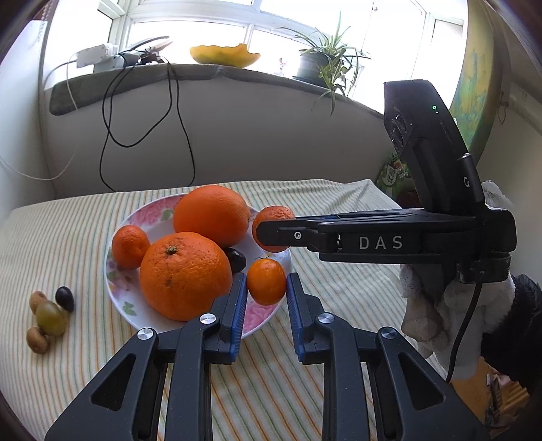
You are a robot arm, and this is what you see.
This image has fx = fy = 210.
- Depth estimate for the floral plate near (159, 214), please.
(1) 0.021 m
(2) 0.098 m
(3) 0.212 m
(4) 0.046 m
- (3) 0.212 m
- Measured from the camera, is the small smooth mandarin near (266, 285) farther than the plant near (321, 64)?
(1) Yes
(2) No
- (2) No
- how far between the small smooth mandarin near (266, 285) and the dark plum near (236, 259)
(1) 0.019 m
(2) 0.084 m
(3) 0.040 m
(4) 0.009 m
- (2) 0.084 m
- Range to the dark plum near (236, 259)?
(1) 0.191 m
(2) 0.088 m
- (1) 0.191 m
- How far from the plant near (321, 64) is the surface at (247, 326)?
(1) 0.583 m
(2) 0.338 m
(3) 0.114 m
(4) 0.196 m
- (1) 0.583 m
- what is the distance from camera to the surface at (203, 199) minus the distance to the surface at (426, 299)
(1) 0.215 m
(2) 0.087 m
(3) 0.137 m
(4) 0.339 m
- (2) 0.087 m
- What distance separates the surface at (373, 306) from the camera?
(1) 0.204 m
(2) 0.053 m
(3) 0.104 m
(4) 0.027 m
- (1) 0.204 m
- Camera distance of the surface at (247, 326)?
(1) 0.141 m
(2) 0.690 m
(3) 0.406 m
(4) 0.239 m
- (1) 0.141 m
